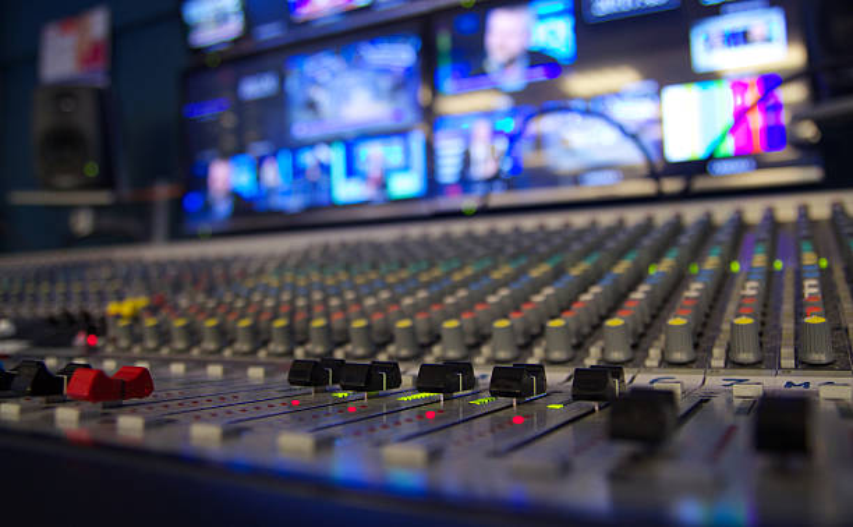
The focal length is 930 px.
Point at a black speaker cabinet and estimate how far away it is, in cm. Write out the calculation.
Location: (71, 138)
Endpoints: (64, 85), (78, 188)
Size in pixels = √((78 − 64)² + (188 − 85)²) = 104 px
Actual size ≈ 29.0 cm
Depth = focal length × actual size / size in pixels = 930 × 29.0 / 104 = 259.3 cm
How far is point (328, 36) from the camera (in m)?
2.147
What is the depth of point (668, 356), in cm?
109.2
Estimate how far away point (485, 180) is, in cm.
192.1
